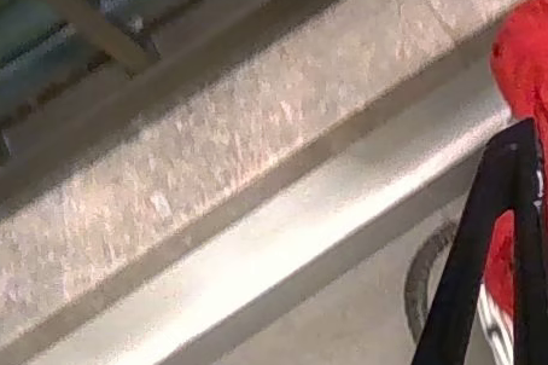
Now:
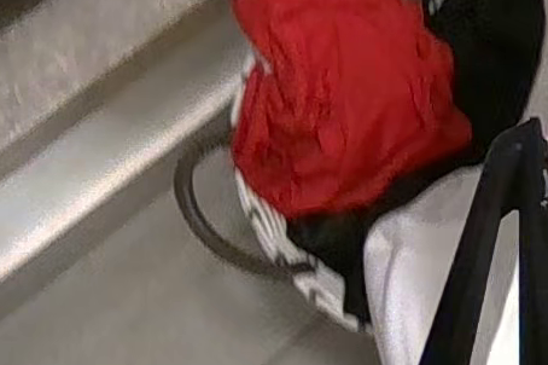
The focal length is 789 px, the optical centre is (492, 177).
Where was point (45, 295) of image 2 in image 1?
[242, 351]
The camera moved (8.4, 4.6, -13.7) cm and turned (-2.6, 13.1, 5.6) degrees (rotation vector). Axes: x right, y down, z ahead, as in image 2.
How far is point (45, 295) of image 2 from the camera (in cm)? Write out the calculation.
In image 1: (242, 351)
Lens distortion: small
Corrected for the turn = (242, 351) rotated by (2.6, -13.1, -5.6) degrees = (47, 365)
Disparity in y = 365 − 295 = 70 px
Pixels from centre = 365 − 177 = 188 px
Depth = (focal length × move down − pixels from centre × move ahead) ÷ disparity = (789 × 4.6 − 188 × (-13.7)) ÷ 70 = (3629.4 − (-2575.6)) ÷ 70 = 6205 ÷ 70 = 88.6 cm
